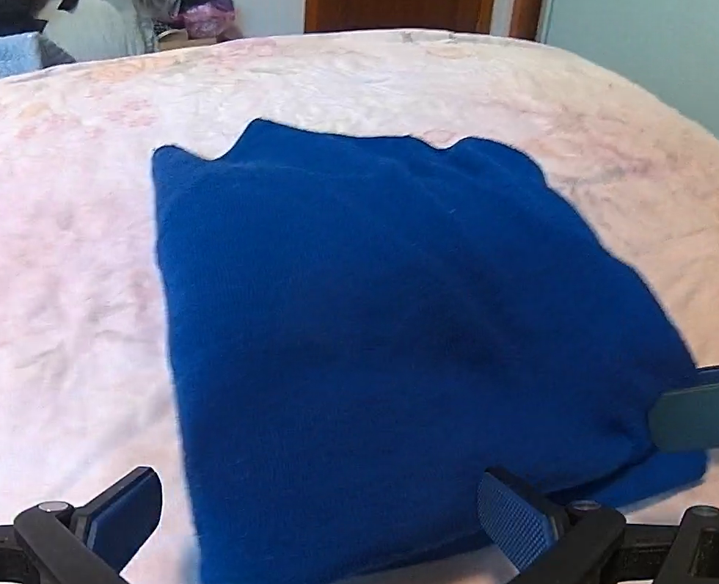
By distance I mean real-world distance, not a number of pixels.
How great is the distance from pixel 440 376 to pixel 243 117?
31.5 centimetres

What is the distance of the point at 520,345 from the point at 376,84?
14.82 inches

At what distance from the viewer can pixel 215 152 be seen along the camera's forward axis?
0.371m

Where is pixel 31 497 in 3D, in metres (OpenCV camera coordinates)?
(-0.120, 0.074, 0.164)

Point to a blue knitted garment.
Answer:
(400, 325)

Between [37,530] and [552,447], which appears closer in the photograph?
[37,530]

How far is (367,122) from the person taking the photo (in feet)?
1.412

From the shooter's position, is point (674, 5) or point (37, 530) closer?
point (37, 530)

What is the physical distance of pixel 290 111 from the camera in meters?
0.437

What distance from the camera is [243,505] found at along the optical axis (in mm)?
144

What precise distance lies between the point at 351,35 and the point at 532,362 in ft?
1.906

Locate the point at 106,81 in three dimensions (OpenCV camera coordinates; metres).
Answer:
(-0.255, -0.223, 0.490)

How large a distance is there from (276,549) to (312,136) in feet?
0.861

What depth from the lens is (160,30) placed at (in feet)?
5.466

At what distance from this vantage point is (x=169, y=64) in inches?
21.09

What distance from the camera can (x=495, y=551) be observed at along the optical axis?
0.531 ft

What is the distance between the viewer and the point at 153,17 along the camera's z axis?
1609 mm

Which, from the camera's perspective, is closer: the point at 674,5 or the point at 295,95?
the point at 295,95
